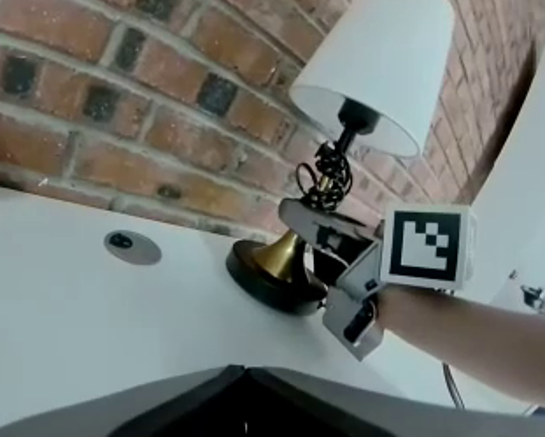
<question>Would you say the spot at pixel (x=458, y=102) lies more than 0.37 metres from where the camera is? Yes or no?</question>
<answer>Yes</answer>
<question>please estimate depth for the spot at pixel (x=335, y=346)</question>
<answer>0.283 metres</answer>
<question>How much distance separates the camera from the spot at pixel (x=419, y=225)?</question>
<answer>0.193 metres</answer>
<question>How far away does the spot at pixel (x=403, y=164) sit from the point where this was shot?</question>
<answer>0.574 metres</answer>
<question>Which one is more in the foreground, the spot at pixel (x=130, y=62) or the spot at pixel (x=263, y=32)?</question>
<answer>The spot at pixel (x=130, y=62)</answer>
<question>Could you work out the distance between the spot at pixel (x=335, y=346) and the spot at pixel (x=403, y=164)?</question>
<answer>0.457 metres</answer>
<question>From the camera, how far is the spot at pixel (x=127, y=104)?</question>
<answer>0.236 metres</answer>
